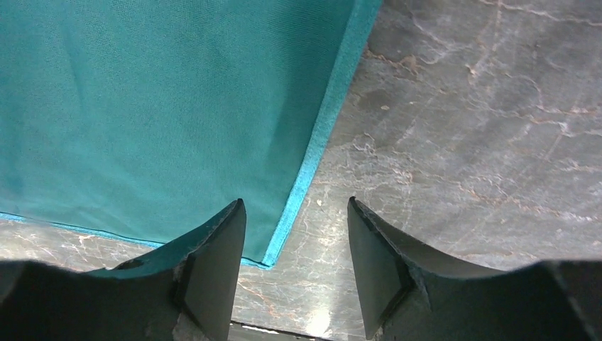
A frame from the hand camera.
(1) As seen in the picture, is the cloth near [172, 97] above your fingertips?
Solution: Yes
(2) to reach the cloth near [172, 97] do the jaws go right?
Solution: No
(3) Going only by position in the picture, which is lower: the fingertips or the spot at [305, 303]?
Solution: The spot at [305, 303]
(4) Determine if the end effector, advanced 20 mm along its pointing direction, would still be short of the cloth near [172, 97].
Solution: Yes
